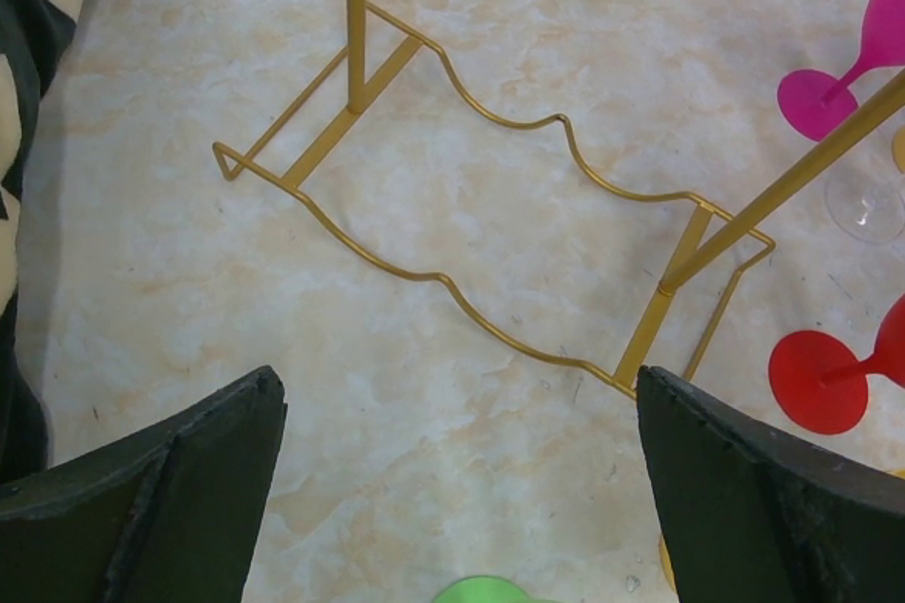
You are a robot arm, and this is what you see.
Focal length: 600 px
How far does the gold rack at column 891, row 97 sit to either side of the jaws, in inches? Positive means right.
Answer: 6.1
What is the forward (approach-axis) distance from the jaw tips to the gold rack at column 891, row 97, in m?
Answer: 0.115
